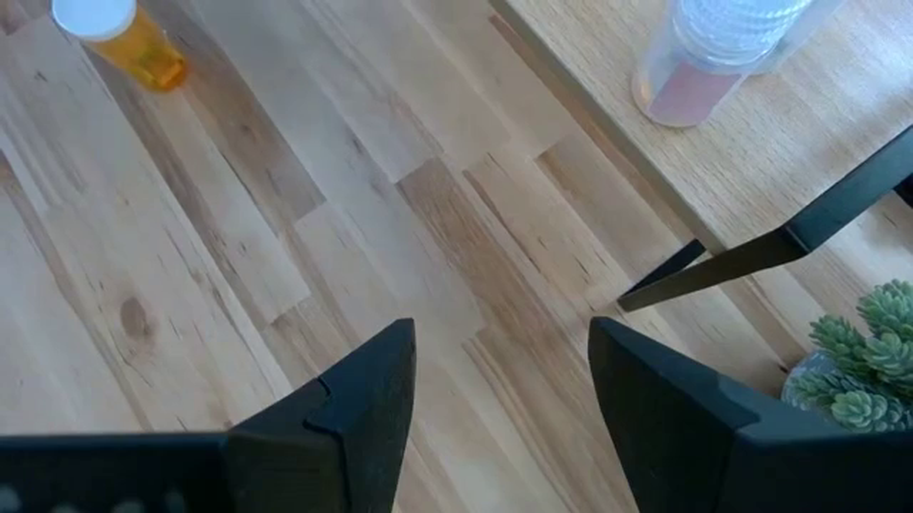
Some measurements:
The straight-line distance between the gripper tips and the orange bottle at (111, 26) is 33.0 cm.
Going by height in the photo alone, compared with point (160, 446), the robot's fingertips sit higher.
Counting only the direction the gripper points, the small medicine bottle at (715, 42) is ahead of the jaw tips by 4.6 cm.
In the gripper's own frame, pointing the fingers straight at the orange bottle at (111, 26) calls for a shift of 23.0 cm left and 9.0 cm up.
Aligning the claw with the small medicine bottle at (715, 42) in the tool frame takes 5.9 cm right and 6.7 cm up.
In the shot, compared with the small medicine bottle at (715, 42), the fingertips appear lower.
